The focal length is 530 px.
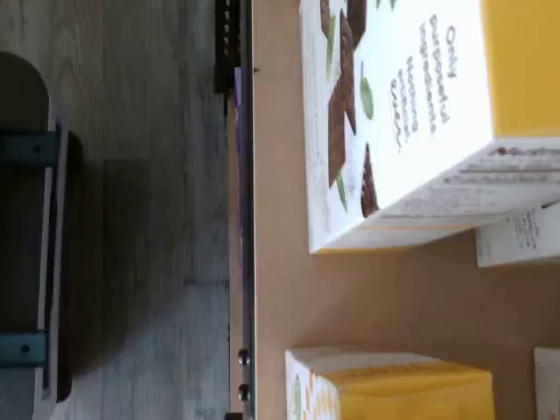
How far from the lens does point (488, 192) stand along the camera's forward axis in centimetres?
13.4

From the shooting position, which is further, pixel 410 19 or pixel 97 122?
pixel 97 122

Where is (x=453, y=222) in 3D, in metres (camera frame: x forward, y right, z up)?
(0.183, 0.058, -0.001)

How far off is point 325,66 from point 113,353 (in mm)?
845

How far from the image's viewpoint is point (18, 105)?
668 millimetres

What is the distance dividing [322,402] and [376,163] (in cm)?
7.5

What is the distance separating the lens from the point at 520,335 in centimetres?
28.5

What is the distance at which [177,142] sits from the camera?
103.0cm

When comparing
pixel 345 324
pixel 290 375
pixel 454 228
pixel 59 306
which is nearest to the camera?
pixel 454 228

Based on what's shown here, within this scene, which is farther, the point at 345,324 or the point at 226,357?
the point at 226,357

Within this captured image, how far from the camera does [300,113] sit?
29.5cm

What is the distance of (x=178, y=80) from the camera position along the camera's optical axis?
105.4 cm

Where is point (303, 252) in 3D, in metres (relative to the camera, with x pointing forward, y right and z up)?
(0.281, 0.008, -0.018)

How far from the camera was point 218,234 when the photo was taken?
1006 millimetres

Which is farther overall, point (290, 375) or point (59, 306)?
point (59, 306)

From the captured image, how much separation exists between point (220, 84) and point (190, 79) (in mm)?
89

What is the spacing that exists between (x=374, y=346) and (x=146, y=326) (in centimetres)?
75.6

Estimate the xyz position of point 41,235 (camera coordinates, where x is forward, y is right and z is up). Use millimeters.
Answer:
(651, -301, -20)

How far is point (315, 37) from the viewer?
0.801 feet

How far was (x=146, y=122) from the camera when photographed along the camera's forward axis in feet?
3.375

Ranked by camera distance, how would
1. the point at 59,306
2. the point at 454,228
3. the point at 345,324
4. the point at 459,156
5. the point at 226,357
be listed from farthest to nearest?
1. the point at 226,357
2. the point at 59,306
3. the point at 345,324
4. the point at 454,228
5. the point at 459,156

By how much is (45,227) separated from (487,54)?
0.656 metres

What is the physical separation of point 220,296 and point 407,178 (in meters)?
0.881
